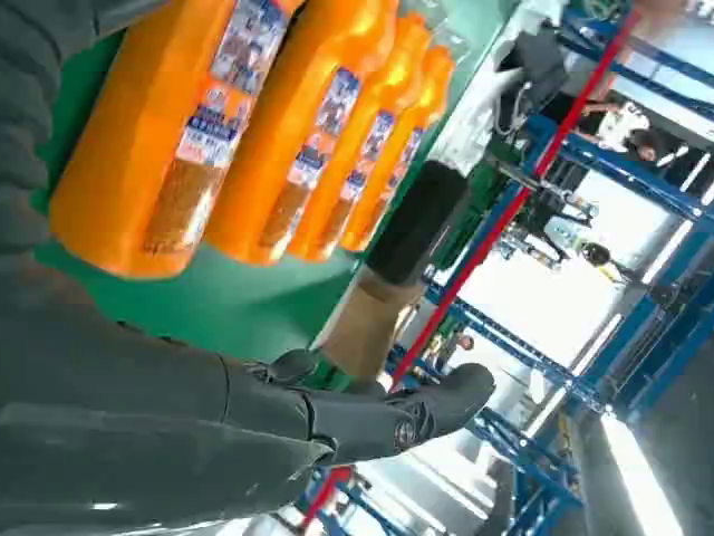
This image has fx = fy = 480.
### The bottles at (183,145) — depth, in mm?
285 millimetres

